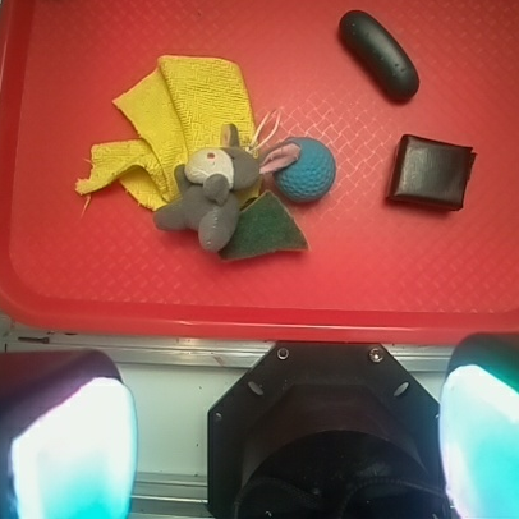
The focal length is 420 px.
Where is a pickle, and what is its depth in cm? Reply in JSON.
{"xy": [379, 55], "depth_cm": 27.9}
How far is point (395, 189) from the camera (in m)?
0.27
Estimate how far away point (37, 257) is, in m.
0.29
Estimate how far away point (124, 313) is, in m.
0.27
